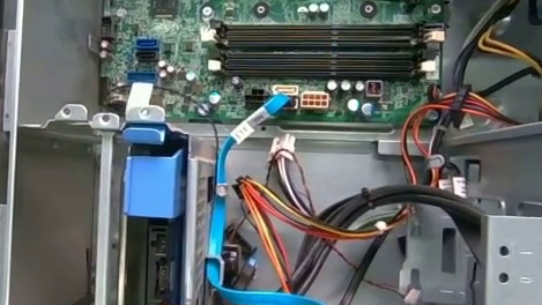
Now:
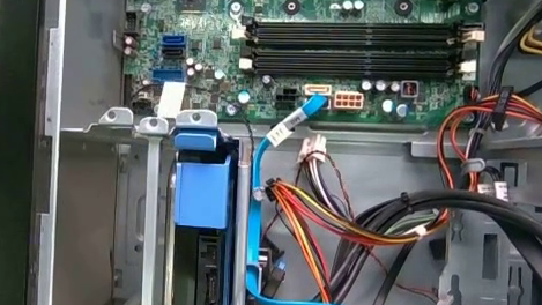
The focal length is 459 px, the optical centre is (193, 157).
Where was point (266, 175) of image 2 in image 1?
[235, 172]
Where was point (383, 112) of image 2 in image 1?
[349, 111]
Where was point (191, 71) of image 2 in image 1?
[163, 73]
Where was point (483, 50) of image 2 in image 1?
[446, 50]
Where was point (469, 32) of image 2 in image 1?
[430, 33]
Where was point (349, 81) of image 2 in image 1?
[317, 81]
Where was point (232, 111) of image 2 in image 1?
[204, 111]
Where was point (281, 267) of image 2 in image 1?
[251, 263]
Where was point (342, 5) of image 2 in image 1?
[309, 7]
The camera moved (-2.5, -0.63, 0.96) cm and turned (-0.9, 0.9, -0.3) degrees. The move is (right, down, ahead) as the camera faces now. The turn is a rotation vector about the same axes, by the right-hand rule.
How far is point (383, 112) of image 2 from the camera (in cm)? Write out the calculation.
Match in image 1: (349, 111)
Lens distortion: small
Corrected for the turn = (349, 111) rotated by (0.9, -0.9, 0.3) degrees = (342, 105)
Disparity in x = 342 − 383 = -41 px
Pixels from centre = 342 − 193 = 149 px
Depth = (focal length × move right − pixels from centre × move ahead) ÷ disparity = (459 × (-2.5) − 149 × 0.96) ÷ (-41) = (-1147.5 − 143.04) ÷ (-41) = -1290.54 ÷ (-41) = 31.5 cm
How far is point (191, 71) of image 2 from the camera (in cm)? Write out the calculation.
Match in image 1: (163, 73)
Lens distortion: small
Corrected for the turn = (163, 73) rotated by (0.9, -0.9, 0.3) degrees = (156, 65)
Disparity in x = 156 − 191 = -35 px
Pixels from centre = 156 − 193 = -37 px
Depth = (focal length × move right − pixels from centre × move ahead) ÷ disparity = (459 × (-2.5) − (-37) × 0.96) ÷ (-35) = (-1147.5 − (-35.52)) ÷ (-35) = -1111.98 ÷ (-35) = 31.8 cm
